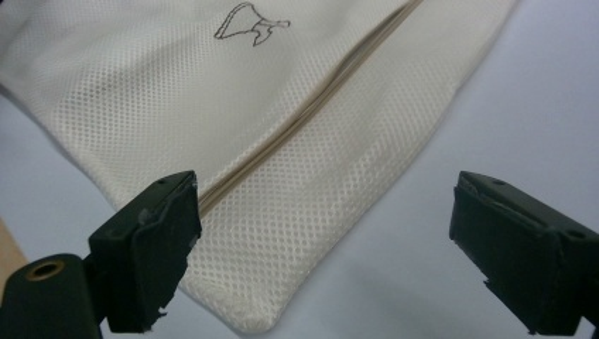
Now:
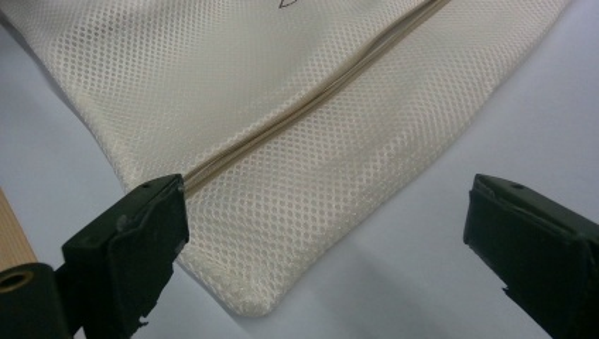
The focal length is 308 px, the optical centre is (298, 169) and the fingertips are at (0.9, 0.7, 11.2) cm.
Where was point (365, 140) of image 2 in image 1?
[342, 155]
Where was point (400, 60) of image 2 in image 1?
[367, 76]
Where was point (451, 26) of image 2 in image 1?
[410, 38]
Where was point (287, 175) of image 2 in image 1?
[275, 198]
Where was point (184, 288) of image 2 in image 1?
[192, 315]
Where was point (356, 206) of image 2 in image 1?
[341, 218]
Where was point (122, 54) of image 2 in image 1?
[116, 109]
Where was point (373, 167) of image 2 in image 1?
[352, 179]
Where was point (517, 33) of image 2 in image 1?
[472, 35]
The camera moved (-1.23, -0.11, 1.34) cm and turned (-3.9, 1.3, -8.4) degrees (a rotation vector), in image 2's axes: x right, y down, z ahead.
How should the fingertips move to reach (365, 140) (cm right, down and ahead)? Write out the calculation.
Match in image 1: (342, 155)
Lens distortion: small
With the camera's turn undone = (342, 155) rotated by (3.9, -1.3, 8.4) degrees = (338, 140)
Parallax in x = 338 - 365 = -27 px
Pixels from centre = 338 - 298 = 40 px
Depth = (focal length * move right - pixels from centre * move ahead) / parallax = (308 * (-1.23) - 40 * 1.34) / (-27) = (-378.84 - 53.6) / (-27) = -432.44 / (-27) = 16.0 cm
Right of the camera = (x - centre x) * depth / focal length = (365 - 298) * 16.0 / 308 = 3.5 cm
Down from the camera = (y - centre y) * depth / focal length = (140 - 169) * 16.0 / 308 = -1.5 cm
Offset = (right, down, depth) - fingertips = (3.5, -1.5, 16.0) - (0.9, 0.7, 11.2) = (2.6, -2.2, 4.8) cm
Between the fingers? no
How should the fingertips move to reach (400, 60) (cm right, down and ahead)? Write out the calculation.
Match in image 1: (367, 76)
Lens distortion: small
With the camera's turn undone = (367, 76) rotated by (3.9, -1.3, 8.4) degrees = (376, 64)
Parallax in x = 376 - 400 = -24 px
Pixels from centre = 376 - 298 = 78 px
Depth = (focal length * move right - pixels from centre * move ahead) / parallax = (308 * (-1.23) - 78 * 1.34) / (-24) = (-378.84 - 104.52) / (-24) = -483.36 / (-24) = 20.1 cm
Right of the camera = (x - centre x) * depth / focal length = (400 - 298) * 20.1 / 308 = 6.7 cm
Down from the camera = (y - centre y) * depth / focal length = (60 - 169) * 20.1 / 308 = -7.1 cm
Offset = (right, down, depth) - fingertips = (6.7, -7.1, 20.1) - (0.9, 0.7, 11.2) = (5.8, -7.8, 8.9) cm
Between the fingers? no
